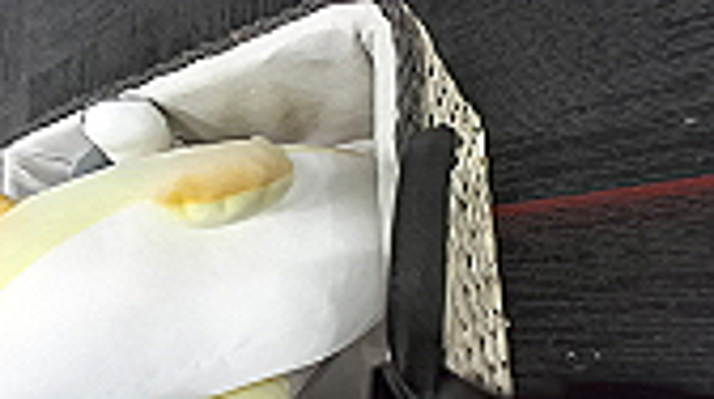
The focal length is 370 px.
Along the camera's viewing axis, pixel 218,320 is 16.2 centimeters out.
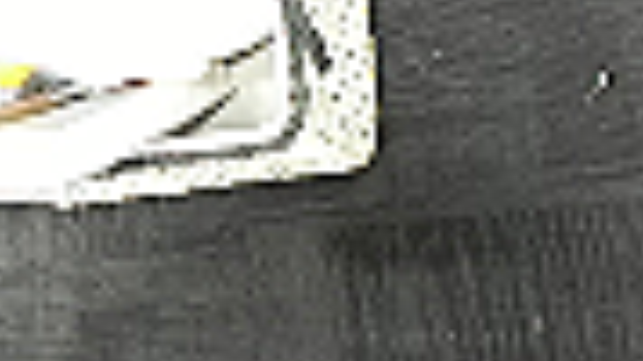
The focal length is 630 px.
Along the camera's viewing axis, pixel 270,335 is 61.8 centimeters out.
